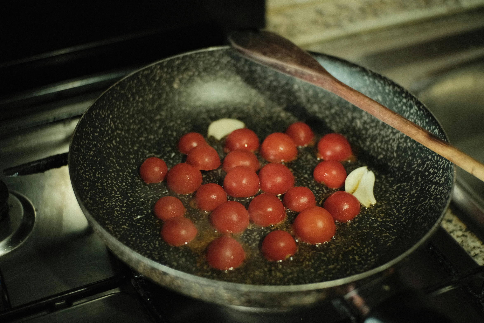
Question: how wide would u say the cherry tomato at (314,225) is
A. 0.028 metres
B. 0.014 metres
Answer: A

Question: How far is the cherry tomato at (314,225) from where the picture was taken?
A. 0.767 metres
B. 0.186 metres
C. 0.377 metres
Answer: C

